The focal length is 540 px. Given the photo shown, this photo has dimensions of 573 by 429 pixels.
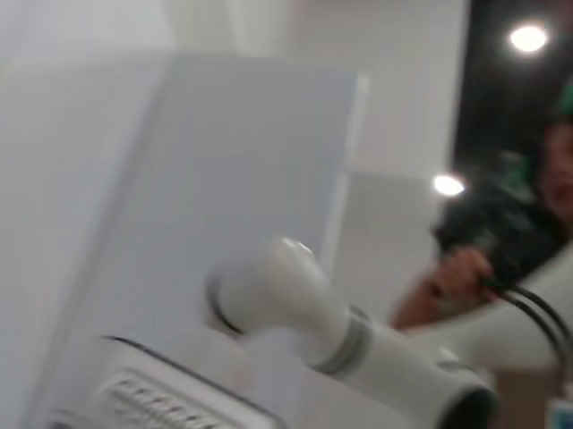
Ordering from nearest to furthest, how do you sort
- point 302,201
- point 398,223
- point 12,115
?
1. point 12,115
2. point 302,201
3. point 398,223

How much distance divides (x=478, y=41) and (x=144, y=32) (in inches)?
146.61

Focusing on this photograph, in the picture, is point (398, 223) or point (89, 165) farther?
point (398, 223)

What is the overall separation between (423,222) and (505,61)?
8.806 feet

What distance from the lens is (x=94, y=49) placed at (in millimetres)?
833

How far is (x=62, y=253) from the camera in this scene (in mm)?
807

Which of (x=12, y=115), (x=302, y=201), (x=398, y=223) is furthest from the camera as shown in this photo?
(x=398, y=223)

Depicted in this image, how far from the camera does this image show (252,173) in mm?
959

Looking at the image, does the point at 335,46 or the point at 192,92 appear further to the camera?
the point at 335,46

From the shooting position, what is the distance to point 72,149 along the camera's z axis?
0.801 meters

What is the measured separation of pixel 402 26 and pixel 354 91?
5.529 feet

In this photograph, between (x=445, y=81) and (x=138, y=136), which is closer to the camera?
(x=138, y=136)

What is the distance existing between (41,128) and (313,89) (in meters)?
0.506

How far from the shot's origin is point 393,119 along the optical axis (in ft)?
7.628

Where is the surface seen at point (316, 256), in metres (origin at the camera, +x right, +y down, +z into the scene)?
(0.058, 0.065, 0.881)

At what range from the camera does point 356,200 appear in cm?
217.4

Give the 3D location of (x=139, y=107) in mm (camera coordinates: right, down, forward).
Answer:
(-255, -197, 988)

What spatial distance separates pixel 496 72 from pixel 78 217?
4185 mm

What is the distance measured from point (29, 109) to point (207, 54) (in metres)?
0.471

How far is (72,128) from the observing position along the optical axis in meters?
0.798

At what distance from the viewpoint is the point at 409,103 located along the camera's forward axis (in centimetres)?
235.5

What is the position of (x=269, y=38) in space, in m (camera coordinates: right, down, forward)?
(-0.040, -0.680, 2.087)

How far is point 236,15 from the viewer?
1663 millimetres
